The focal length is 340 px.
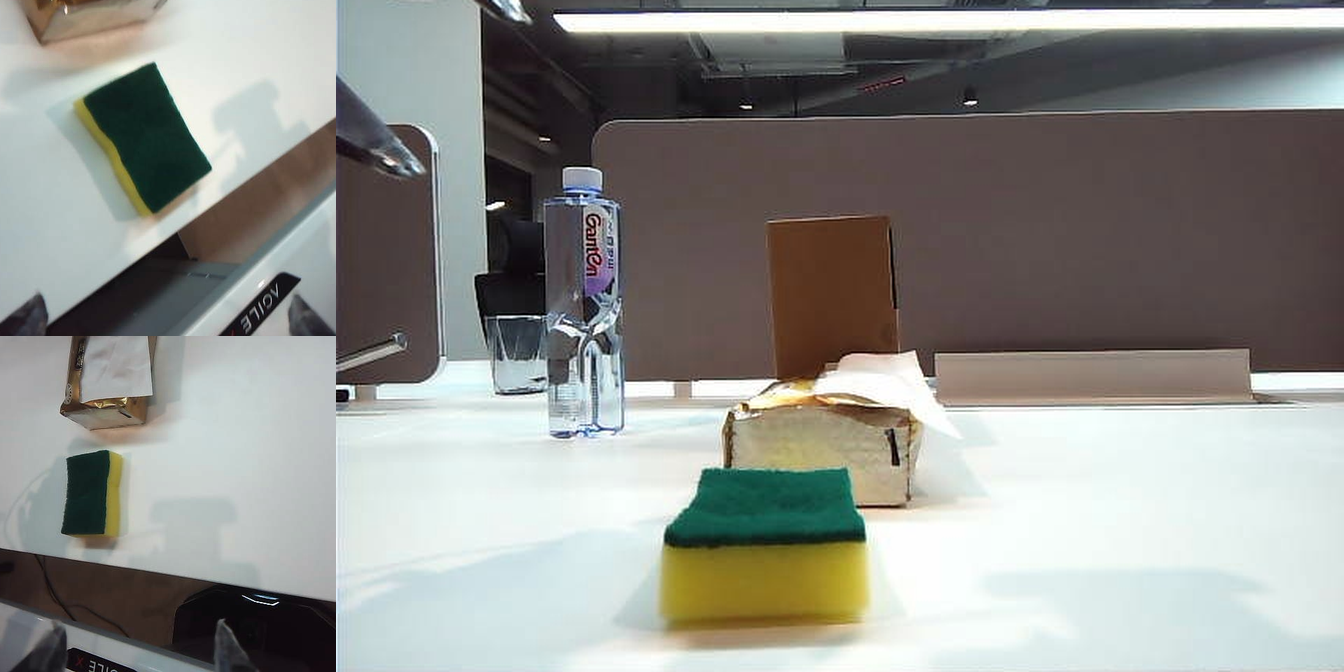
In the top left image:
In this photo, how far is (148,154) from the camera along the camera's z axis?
270 millimetres

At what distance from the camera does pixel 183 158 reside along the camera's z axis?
0.930 feet

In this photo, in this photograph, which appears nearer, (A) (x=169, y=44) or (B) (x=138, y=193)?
(B) (x=138, y=193)

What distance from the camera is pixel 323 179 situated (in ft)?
5.07

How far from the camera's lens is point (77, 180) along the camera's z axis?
0.27 meters

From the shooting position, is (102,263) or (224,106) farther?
(224,106)

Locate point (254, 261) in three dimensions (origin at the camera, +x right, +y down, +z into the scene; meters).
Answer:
(0.094, 0.103, 0.366)

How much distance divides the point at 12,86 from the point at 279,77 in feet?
0.91

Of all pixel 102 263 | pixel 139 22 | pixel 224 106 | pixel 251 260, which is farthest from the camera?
pixel 251 260

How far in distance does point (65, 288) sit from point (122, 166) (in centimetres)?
9.9

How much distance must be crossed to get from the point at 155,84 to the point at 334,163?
5.091 ft

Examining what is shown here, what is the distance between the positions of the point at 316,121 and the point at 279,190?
1.03 m

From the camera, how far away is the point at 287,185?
1.43 m

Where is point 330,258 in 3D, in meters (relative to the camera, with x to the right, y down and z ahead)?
(0.203, 0.113, 0.410)

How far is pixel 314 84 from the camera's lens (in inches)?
16.54

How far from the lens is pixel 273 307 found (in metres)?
0.35

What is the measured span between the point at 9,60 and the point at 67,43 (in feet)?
0.15

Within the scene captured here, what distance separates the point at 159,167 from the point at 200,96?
99 mm

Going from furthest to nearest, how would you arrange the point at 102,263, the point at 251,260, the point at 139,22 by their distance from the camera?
the point at 251,260 → the point at 139,22 → the point at 102,263

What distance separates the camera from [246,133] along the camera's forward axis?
1.180 ft

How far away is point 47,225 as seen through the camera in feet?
0.85

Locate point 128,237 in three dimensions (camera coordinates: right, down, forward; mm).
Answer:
(-33, 58, 288)

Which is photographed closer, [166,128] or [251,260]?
[166,128]
